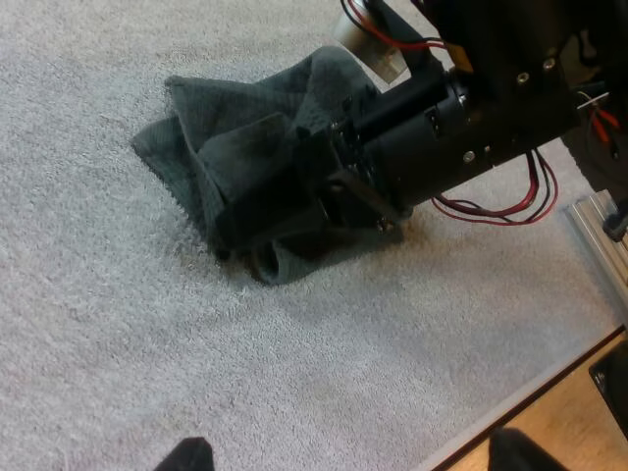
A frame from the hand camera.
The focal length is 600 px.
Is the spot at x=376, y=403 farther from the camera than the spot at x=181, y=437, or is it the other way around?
the spot at x=376, y=403

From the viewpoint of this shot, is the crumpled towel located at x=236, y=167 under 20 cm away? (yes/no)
no

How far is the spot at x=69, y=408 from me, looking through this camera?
around 27 cm

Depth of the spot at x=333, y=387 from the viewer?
around 34 cm

